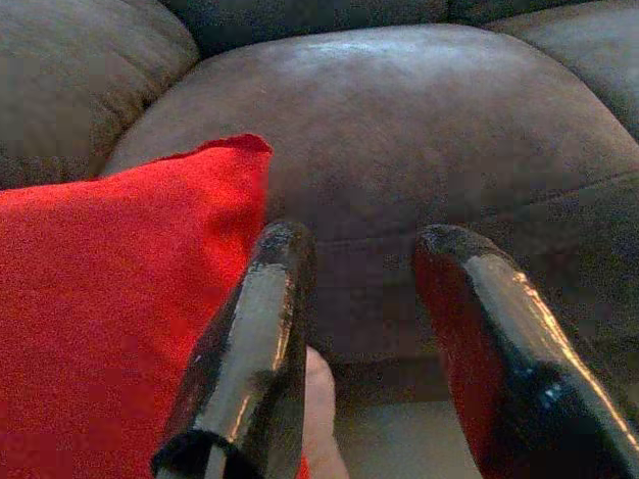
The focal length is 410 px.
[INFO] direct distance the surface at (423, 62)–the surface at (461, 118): 114 mm
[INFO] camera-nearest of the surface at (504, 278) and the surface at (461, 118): the surface at (504, 278)
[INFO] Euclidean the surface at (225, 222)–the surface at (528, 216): 238 mm
